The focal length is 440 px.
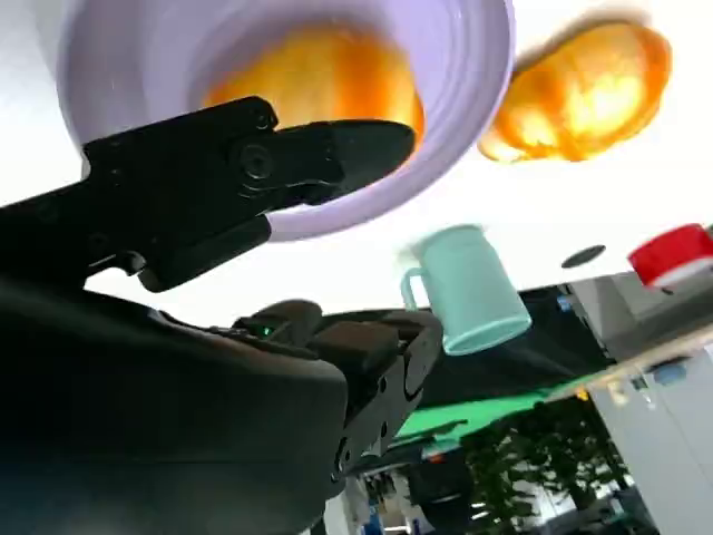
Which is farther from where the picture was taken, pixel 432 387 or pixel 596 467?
pixel 596 467

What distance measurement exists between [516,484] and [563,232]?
3.81 m

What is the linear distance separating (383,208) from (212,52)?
0.14 meters

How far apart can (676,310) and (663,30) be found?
6.192 ft

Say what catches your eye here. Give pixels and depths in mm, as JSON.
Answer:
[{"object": "plate", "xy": [474, 123], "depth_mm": 238}]

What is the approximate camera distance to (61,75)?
153mm

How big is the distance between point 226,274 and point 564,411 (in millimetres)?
3931

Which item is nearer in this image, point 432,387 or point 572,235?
point 572,235

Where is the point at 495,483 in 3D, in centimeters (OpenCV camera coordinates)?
(115.8, 177.3, 362.8)

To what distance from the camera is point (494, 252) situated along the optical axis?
38.8 centimetres

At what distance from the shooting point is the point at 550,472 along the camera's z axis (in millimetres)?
3563

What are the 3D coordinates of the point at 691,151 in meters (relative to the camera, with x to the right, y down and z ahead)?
(0.296, -0.107, 0.383)

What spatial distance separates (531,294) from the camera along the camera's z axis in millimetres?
1012

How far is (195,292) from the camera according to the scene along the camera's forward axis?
36.1 cm

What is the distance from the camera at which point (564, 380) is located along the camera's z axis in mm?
927

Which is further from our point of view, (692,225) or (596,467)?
(596,467)

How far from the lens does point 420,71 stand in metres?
0.22

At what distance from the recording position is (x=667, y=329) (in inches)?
69.43
